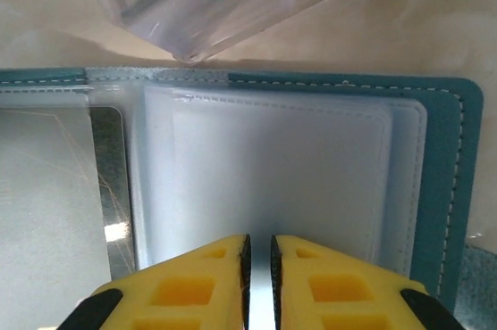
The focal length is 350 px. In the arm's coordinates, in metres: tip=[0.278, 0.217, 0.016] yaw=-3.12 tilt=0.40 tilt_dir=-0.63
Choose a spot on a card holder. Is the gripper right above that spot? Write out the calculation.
Card holder: pixel (439, 169)
Where the gripper would land: (262, 252)
Error right in the picture ≈ 0.041 m
Error up in the picture ≈ 0.027 m
Picture right, in the arm's axes = (cos(yaw), sin(yaw)) = (cos(-3.12), sin(-3.12)) = (-1.000, -0.022)
Picture up, in the arm's axes = (-sin(yaw), cos(yaw)) = (0.022, -1.000)
Move = error right · picture right + error up · picture up = 0.041 · (-1.000, -0.022) + 0.027 · (0.022, -1.000) = (-0.040, -0.028) m
New position = tip + move = (0.278, 0.217) + (-0.040, -0.028) = (0.238, 0.189) m
Distance to move = √((-0.040)² + (-0.028)²) = 0.049 m
Lined up (within 0.02 m)? 0.049 ≥ 0.02, so no
